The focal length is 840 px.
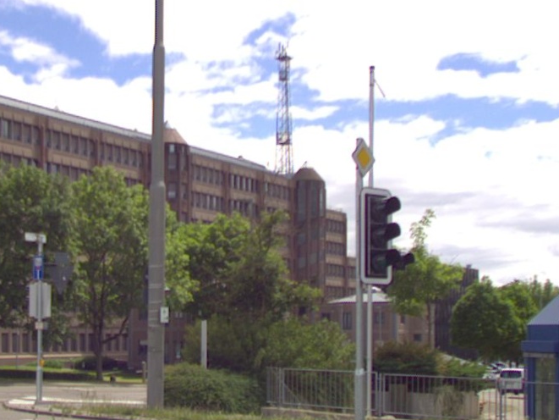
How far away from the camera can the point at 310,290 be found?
25.3 metres

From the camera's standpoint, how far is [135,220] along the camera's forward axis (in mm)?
49496

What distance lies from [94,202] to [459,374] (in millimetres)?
22606

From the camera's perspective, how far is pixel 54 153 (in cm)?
7791

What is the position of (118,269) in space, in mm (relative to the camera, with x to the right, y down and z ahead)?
(-8691, 3077, 45066)

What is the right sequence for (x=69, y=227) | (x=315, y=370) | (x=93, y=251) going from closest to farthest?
(x=315, y=370)
(x=69, y=227)
(x=93, y=251)

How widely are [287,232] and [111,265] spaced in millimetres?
25959

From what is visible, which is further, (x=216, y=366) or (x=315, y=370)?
(x=216, y=366)

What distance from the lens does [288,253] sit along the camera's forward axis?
85.3ft

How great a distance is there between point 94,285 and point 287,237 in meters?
22.9

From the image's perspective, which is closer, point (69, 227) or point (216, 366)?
point (216, 366)

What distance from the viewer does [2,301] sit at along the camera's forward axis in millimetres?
37603

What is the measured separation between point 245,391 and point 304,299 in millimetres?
4720

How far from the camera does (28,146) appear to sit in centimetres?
7562

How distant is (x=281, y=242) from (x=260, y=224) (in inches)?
37.8

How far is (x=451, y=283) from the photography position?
33.8 meters

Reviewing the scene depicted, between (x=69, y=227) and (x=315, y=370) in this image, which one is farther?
(x=69, y=227)

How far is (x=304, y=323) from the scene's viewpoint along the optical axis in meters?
24.5

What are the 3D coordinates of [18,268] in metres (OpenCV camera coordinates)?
(-11.93, 2.53, 37.33)

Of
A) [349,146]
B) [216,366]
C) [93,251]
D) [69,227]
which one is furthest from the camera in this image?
[93,251]

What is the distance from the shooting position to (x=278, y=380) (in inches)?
887

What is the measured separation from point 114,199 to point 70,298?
8214mm

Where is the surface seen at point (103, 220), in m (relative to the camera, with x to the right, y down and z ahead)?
(-9.75, 0.48, 46.30)
